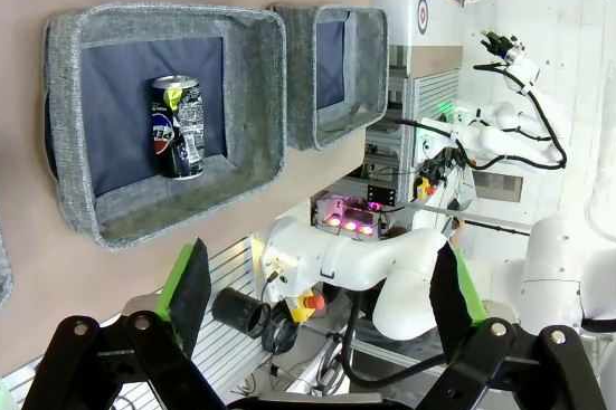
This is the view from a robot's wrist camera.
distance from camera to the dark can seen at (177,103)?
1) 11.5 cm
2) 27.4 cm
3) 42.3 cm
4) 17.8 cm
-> 3) 42.3 cm
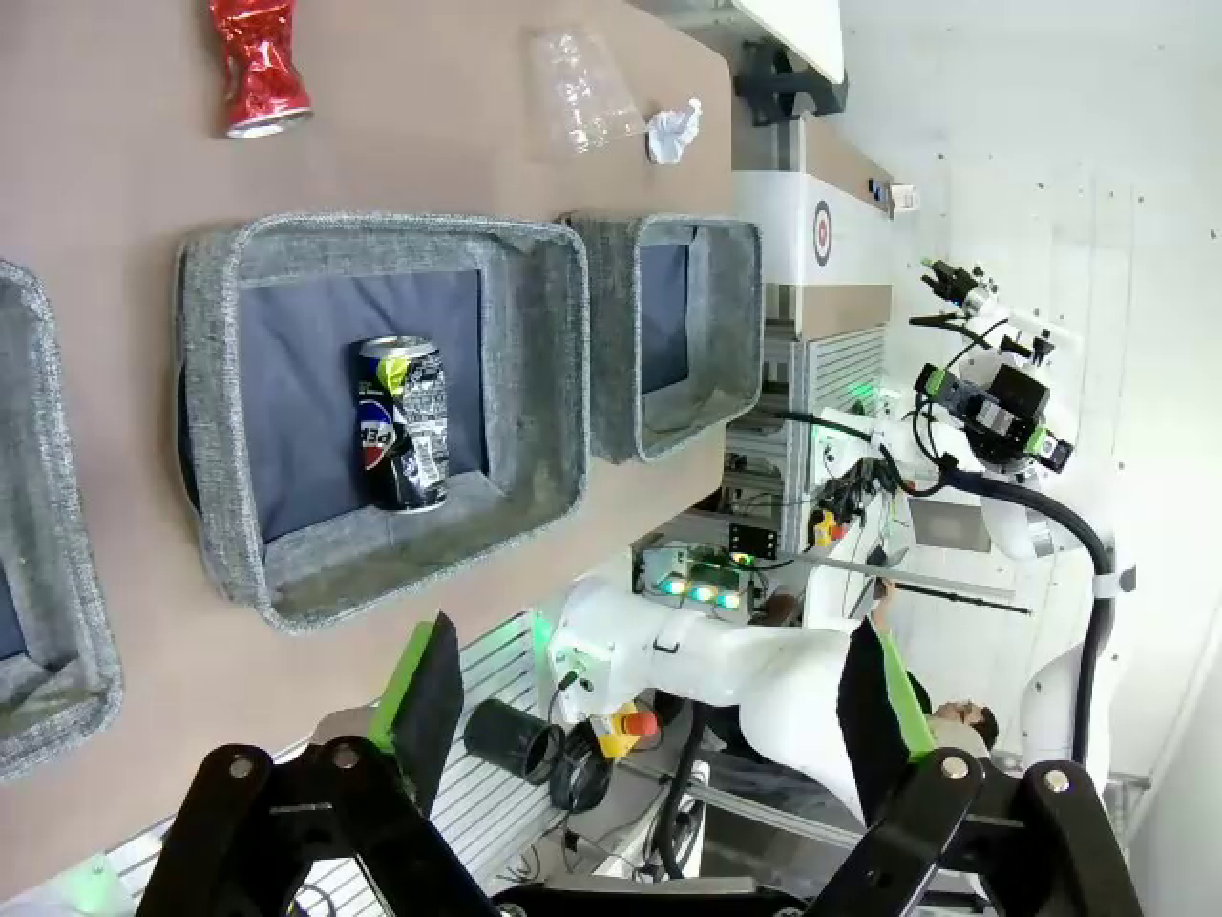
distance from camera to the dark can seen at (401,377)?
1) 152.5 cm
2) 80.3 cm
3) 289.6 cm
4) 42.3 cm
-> 4) 42.3 cm
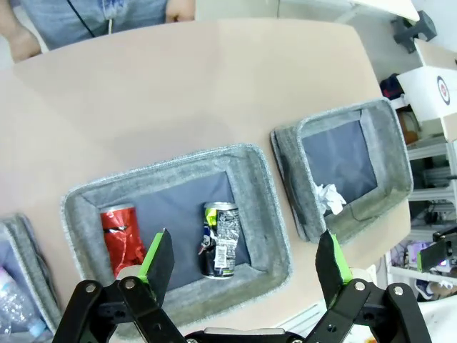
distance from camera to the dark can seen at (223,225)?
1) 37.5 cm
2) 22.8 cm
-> 1) 37.5 cm
